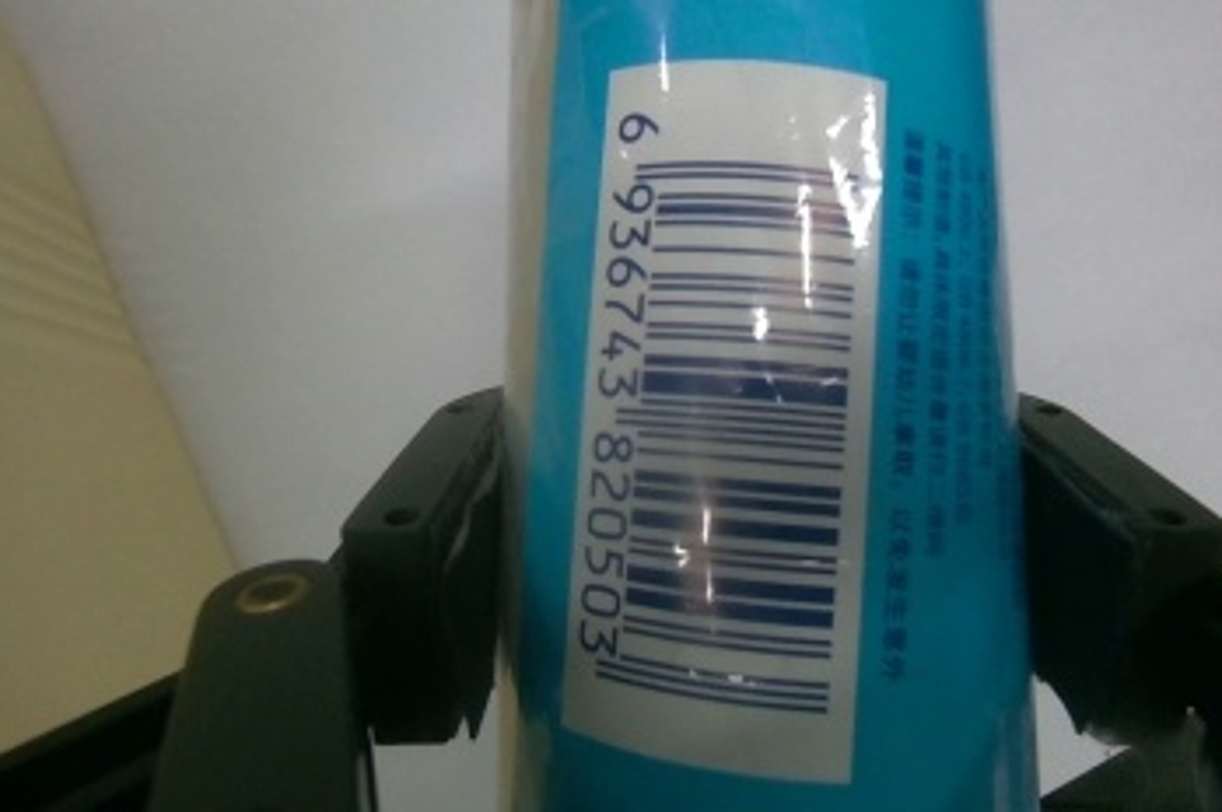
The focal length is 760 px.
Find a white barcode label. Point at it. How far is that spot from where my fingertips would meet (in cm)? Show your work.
Where the fingertips would meet: pixel (733, 442), depth ~ 11.4 cm
White barcode label: pixel (716, 561), depth ~ 6.6 cm
Ahead = object depth - fingertip depth = 6.6 - 11.4 = -4.8 cm
Right of the fingertips ~ -0.6 cm
Down from the fingertips ~ 0.7 cm
Total distance = sqrt(ahead**2 + right**2 + down**2) = sqrt((-4.8)**2 + (-0.6)**2 + 0.7**2) = 4.9 cm
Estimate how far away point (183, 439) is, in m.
0.242
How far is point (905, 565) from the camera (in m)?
0.066
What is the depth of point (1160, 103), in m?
0.320
